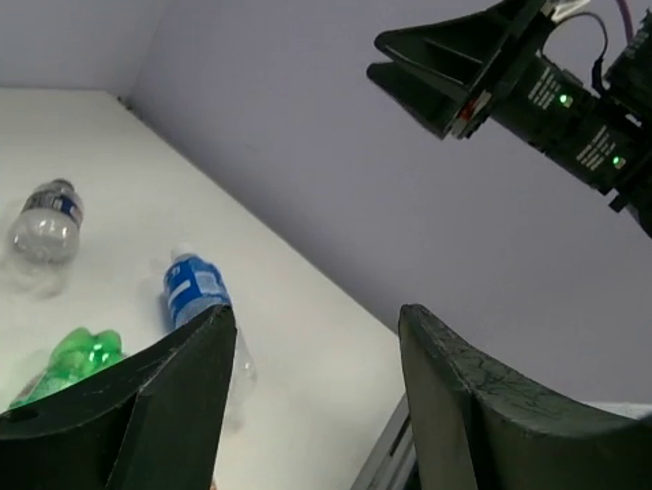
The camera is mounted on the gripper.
Where along the depth axis is the spot at pixel (x=262, y=92), counting from the camera?
=> 86.6 cm
Where along the depth axis is the spot at pixel (x=443, y=133), counting from the camera?
=> 43.1 cm
Where along the depth axis is the spot at pixel (x=72, y=433), counting from the camera?
=> 6.1 cm
Where along the depth axis is the spot at pixel (x=446, y=225), counting from the camera?
=> 79.2 cm
Where along the depth axis is the spot at pixel (x=122, y=314), counting from the camera?
=> 54.6 cm
Where along the depth axis is the spot at pixel (x=72, y=296), counting from the camera?
=> 52.8 cm
Looking at this photo, what's the depth of the spot at pixel (x=415, y=245)?
=> 81.8 cm
